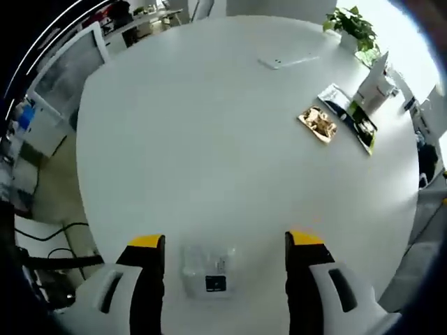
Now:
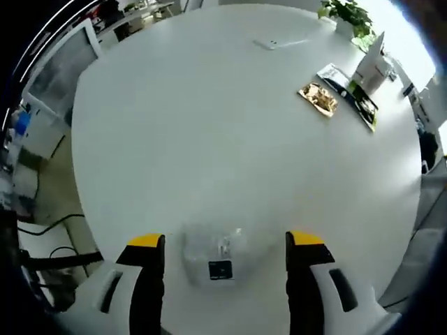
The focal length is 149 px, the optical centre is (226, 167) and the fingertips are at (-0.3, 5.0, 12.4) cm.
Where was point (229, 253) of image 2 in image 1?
[224, 269]
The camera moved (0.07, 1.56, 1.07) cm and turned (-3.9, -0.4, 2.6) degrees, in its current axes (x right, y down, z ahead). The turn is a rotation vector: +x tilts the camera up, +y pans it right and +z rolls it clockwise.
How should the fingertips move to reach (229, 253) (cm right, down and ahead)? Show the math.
Same point in image 1: (224, 269)
Lens distortion: too large to triangulate
Depth ≈ 12.0 cm
Right of the camera ≈ 0.3 cm
Down from the camera ≈ 7.9 cm
Offset = (right, down, depth) − fingertips = (0.3, 7.9, 12.0) − (-0.3, 5.0, 12.4) = (0.6, 2.9, -0.4) cm
Would the fingertips close on that exact spot? no
